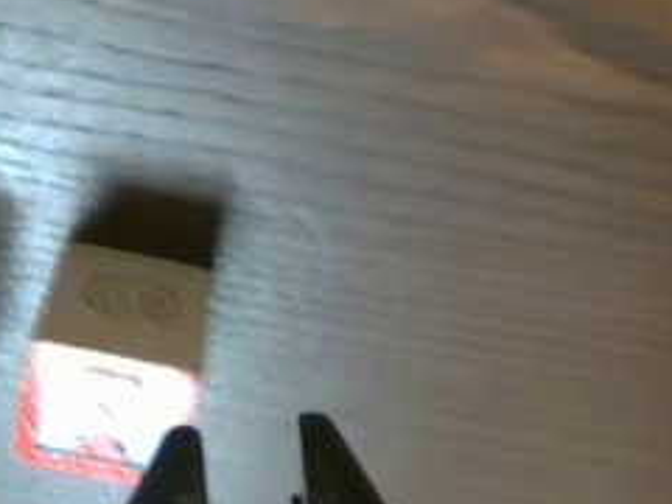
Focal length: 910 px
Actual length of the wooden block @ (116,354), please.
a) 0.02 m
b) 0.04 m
b)
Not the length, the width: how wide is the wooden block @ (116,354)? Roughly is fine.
0.03 m
